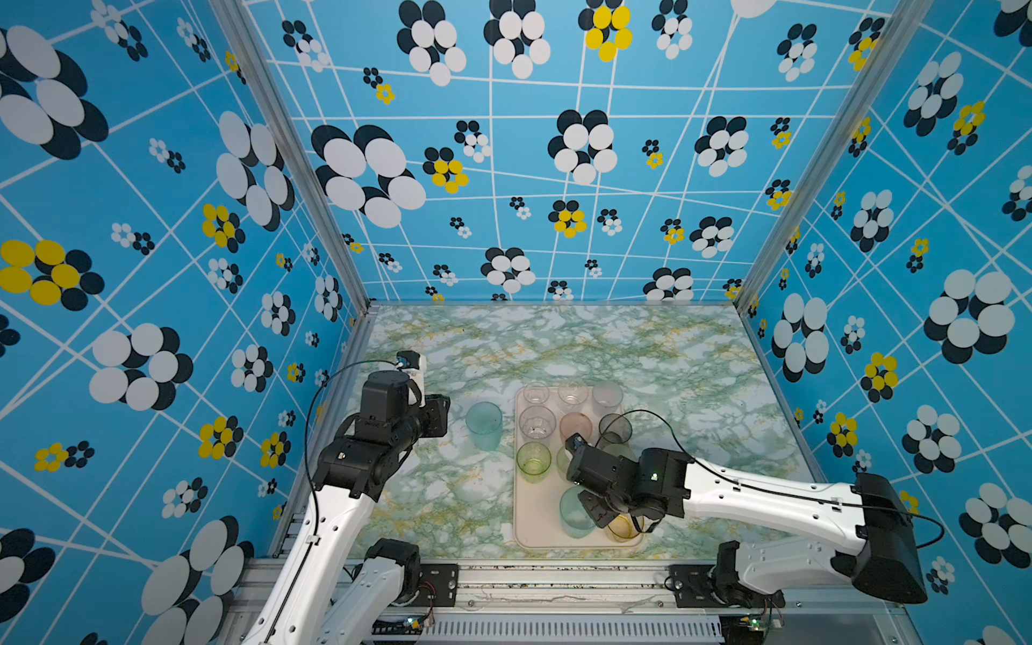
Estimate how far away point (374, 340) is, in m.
1.146
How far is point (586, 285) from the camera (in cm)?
122.7
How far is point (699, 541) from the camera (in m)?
0.804
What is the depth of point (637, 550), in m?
0.793
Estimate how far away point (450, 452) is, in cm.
92.7
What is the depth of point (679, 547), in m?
0.798
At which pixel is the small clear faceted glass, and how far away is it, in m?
(572, 393), 0.881 m
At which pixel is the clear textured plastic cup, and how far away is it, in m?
(603, 393), 0.937 m
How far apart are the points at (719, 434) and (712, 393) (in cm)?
11.8
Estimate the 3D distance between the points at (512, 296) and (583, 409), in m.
0.452
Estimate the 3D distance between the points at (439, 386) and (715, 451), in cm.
69.6
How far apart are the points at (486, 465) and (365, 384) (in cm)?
46.1
